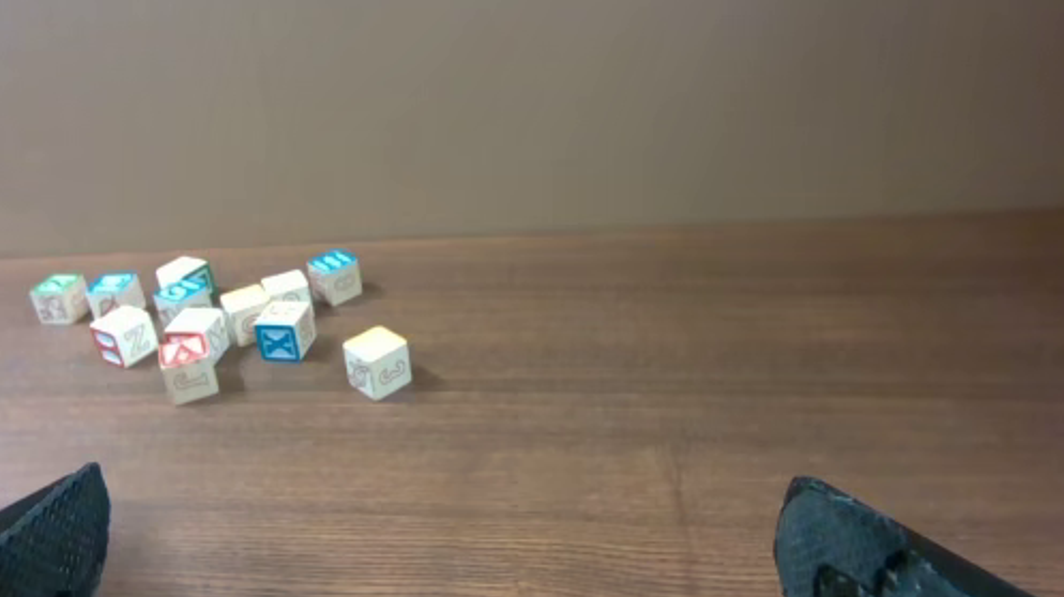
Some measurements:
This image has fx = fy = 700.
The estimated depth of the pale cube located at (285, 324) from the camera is 45.7 cm.
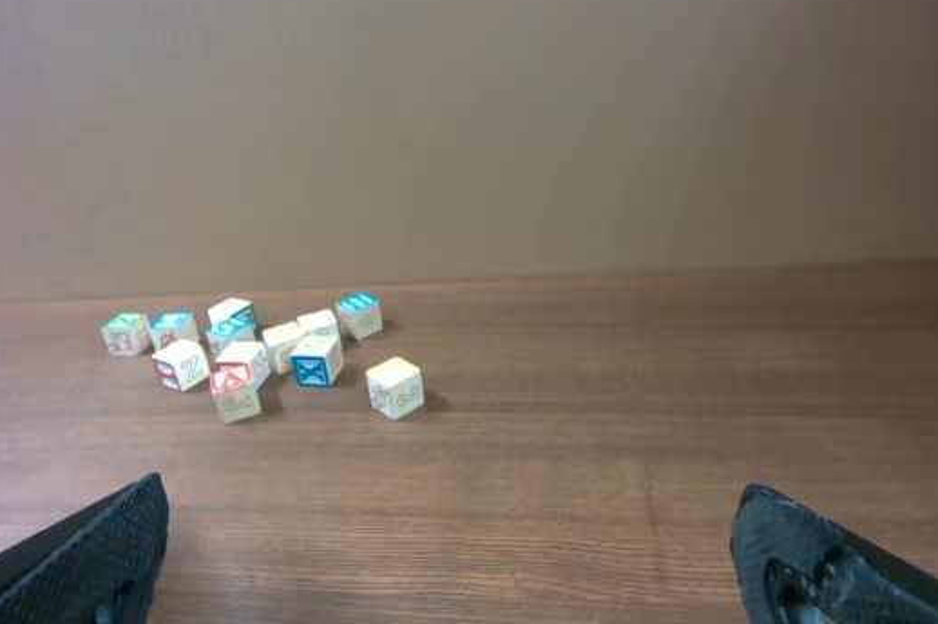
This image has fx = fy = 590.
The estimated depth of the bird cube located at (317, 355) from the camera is 45.7 cm.
